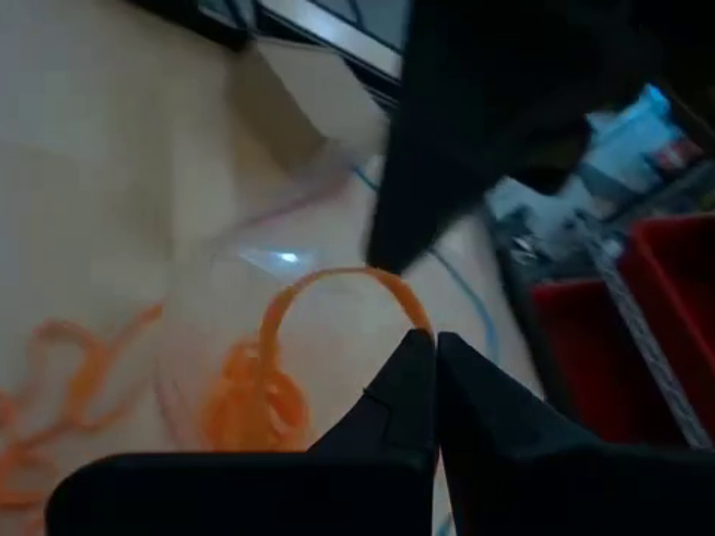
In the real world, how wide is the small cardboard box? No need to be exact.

I'd say 0.12 m.

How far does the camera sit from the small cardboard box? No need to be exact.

I'd estimate 0.38 m.

